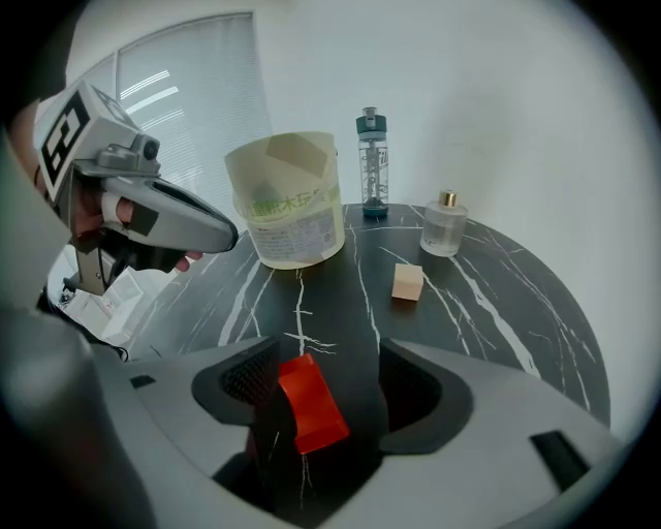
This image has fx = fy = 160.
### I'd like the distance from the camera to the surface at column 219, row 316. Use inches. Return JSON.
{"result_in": 7.1}

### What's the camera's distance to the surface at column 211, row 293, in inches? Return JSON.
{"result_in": 8.6}

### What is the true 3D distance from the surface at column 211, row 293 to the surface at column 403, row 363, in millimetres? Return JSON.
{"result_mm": 279}

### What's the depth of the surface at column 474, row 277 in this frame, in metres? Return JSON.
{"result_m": 0.175}

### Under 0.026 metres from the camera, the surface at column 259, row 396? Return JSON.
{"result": false}

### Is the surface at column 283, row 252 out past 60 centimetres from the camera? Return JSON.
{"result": false}

